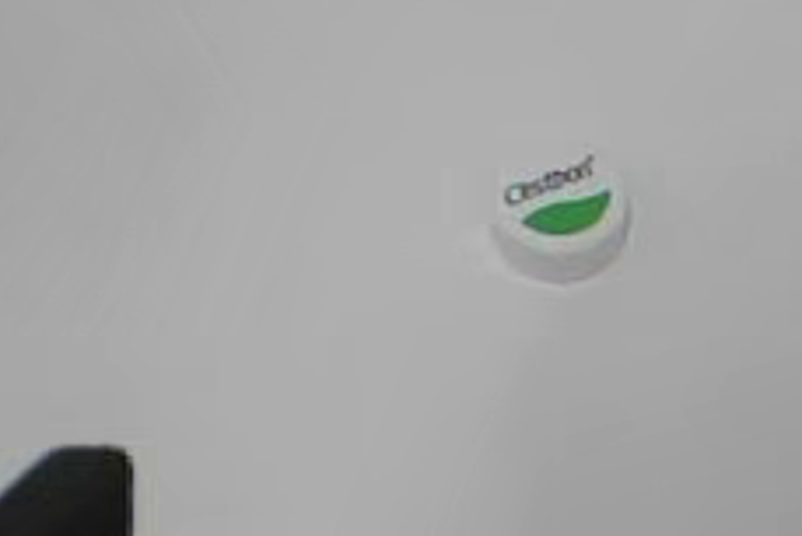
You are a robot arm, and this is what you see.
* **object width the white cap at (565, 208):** 3 centimeters
